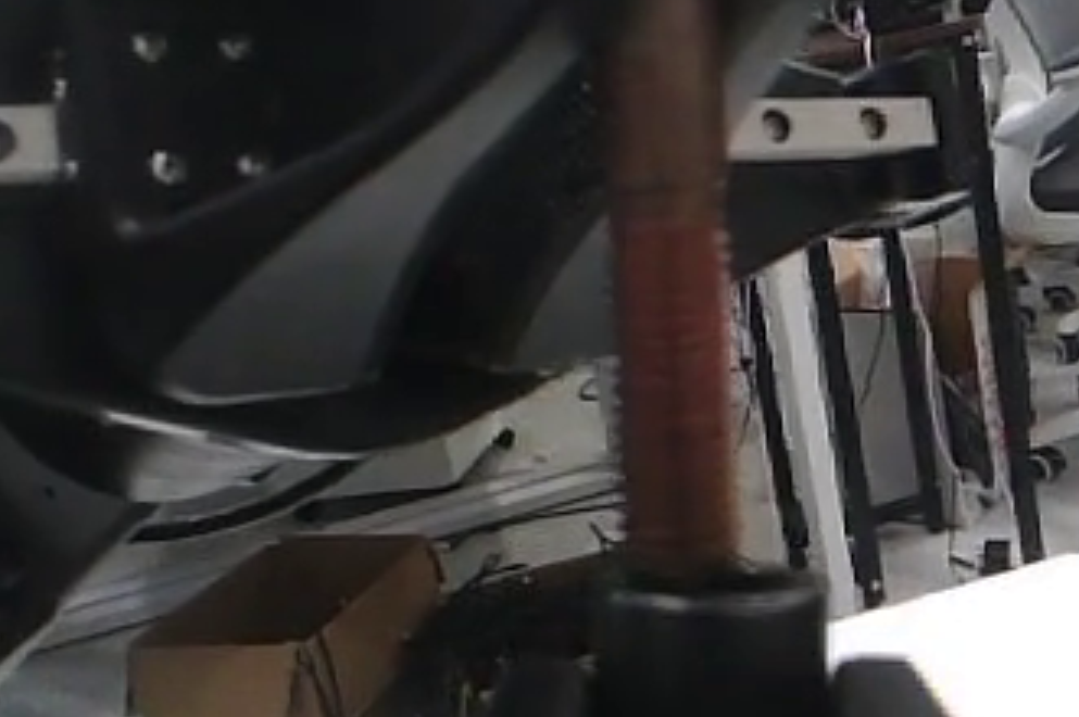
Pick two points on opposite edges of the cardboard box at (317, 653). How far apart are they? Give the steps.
Real span ≈ 38.4 cm
Edges: (138, 709), (421, 621)
Span in the image = √((421 - 138)² + (709 - 621)²) = 296 px
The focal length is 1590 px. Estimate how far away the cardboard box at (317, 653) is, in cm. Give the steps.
Distance from the camera = focal length × real span / span in the image = 1590 × 38.4 / 296 = 206.3 cm
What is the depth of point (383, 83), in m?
0.12
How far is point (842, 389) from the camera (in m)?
2.14
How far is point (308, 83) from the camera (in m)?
0.13
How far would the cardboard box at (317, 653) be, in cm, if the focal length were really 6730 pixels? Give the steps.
Distance from the camera = focal length × real span / span in the image = 6730 × 38.4 / 296 = 873.1 cm
